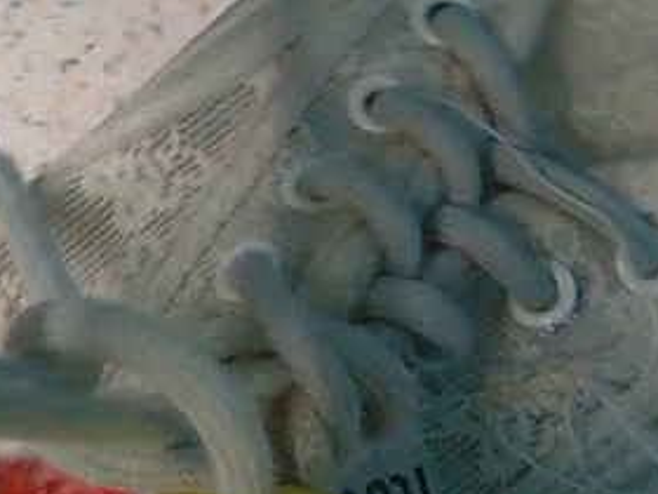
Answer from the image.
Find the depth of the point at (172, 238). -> Its depth is about 12.7 centimeters.
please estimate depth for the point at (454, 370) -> Roughly 12.6 centimeters from the viewpoint.
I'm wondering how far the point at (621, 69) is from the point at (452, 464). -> About 6.2 centimeters apart.
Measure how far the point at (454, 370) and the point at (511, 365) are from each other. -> Straight line: 0.8 centimeters.
